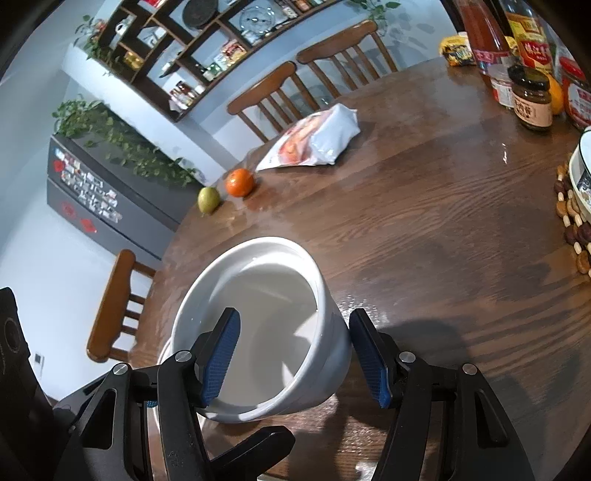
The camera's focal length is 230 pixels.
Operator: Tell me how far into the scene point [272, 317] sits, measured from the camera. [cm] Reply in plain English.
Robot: In camera coordinates, point [272, 317] has a depth of 13.8 centimeters.
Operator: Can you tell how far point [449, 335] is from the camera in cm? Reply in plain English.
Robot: Point [449, 335] appears at a camera distance of 12.6 centimeters.
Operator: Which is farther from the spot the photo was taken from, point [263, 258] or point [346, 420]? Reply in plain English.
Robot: Comparing point [263, 258] with point [346, 420], the object at greater depth is point [346, 420].
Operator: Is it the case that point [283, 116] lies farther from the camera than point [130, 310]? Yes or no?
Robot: Yes
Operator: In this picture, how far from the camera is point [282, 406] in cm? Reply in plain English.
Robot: Relative to the camera, point [282, 406] sits at a depth of 7.0 centimeters.
